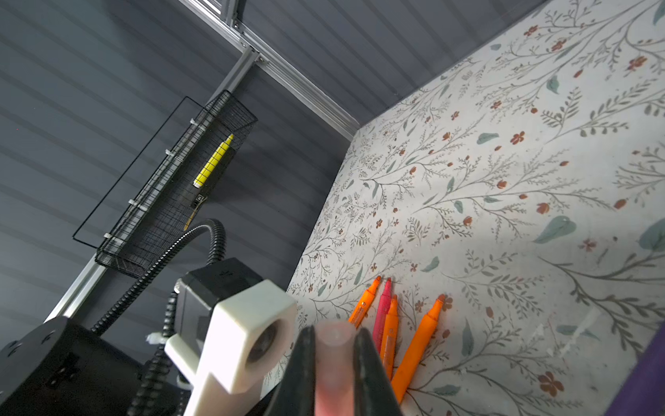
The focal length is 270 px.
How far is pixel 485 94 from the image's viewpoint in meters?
0.392

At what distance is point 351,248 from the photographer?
50.7 cm

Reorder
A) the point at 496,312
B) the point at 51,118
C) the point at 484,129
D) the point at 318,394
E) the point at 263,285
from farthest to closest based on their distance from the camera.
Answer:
the point at 51,118, the point at 484,129, the point at 496,312, the point at 263,285, the point at 318,394

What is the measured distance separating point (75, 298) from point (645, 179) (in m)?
0.815

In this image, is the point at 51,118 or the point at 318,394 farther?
the point at 51,118

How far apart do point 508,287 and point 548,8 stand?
0.393 metres

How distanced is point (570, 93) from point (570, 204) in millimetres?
132

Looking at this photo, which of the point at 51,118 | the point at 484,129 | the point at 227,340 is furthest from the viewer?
the point at 51,118

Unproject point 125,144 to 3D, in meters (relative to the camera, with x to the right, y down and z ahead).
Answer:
(-0.459, -0.134, 0.588)

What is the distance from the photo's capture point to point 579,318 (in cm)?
19.2

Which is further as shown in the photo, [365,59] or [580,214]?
[365,59]

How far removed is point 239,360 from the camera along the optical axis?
0.102 metres

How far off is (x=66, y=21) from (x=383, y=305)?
2.751 ft

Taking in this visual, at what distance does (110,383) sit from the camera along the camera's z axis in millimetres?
155

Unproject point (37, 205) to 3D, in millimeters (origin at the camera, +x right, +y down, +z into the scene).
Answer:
(-566, -6, 515)

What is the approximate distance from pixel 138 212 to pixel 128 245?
0.218 feet

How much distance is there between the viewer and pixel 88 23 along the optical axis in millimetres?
577

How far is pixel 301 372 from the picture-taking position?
66 mm

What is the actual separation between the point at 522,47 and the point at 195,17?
76.1cm

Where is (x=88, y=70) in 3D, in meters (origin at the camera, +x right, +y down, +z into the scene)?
(-0.531, -0.282, 0.569)

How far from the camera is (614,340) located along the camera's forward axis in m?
0.174

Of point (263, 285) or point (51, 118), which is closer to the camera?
point (263, 285)

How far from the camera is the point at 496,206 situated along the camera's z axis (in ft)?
0.952
